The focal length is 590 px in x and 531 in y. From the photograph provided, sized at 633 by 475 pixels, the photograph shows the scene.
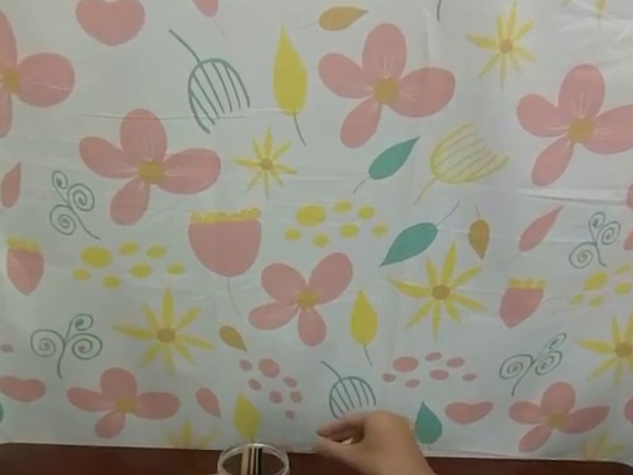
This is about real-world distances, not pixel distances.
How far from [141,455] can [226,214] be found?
0.580 m

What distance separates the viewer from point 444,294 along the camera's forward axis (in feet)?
2.505

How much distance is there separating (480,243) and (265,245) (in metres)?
0.265

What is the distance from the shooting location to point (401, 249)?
0.749 meters

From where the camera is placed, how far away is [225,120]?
69.9cm

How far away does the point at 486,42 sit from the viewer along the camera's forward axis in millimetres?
653

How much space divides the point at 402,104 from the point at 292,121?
12.6cm

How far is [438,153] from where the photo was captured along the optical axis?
69.7 centimetres

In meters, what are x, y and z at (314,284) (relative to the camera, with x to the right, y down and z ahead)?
(-0.002, 0.068, 0.769)

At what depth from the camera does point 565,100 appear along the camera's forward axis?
0.670m

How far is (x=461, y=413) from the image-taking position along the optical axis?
837 mm

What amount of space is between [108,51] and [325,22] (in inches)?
8.95

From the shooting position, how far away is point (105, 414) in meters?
0.848

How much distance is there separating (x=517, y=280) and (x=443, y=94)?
0.266m

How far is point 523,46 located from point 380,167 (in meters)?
0.207

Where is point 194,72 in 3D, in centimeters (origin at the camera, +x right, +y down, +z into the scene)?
(-12.8, -19.1, 68.1)

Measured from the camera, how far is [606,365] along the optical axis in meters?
0.808

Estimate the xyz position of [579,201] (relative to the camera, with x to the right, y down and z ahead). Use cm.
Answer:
(31.0, -4.7, 69.3)
